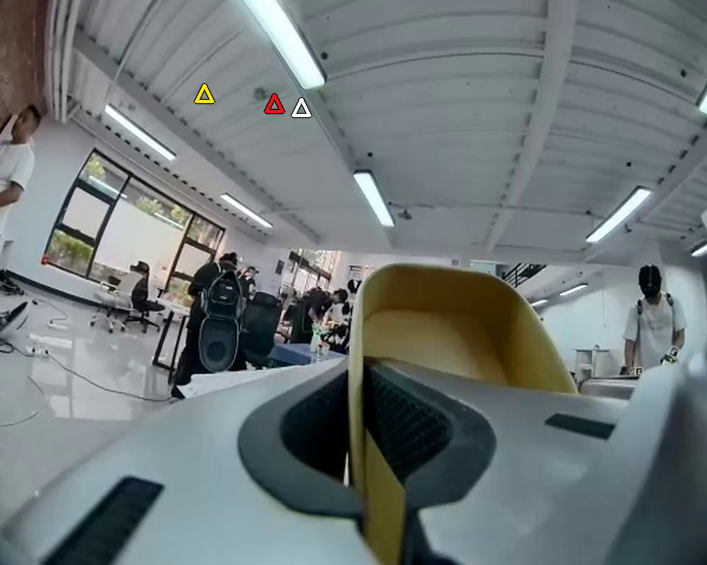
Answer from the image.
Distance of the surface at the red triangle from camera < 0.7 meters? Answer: No.
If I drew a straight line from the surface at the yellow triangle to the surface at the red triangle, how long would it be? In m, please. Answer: Approximately 0.9 meters.
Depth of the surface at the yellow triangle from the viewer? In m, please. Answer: Around 1.4 meters.
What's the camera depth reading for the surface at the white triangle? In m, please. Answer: Depth: 1.6 meters.
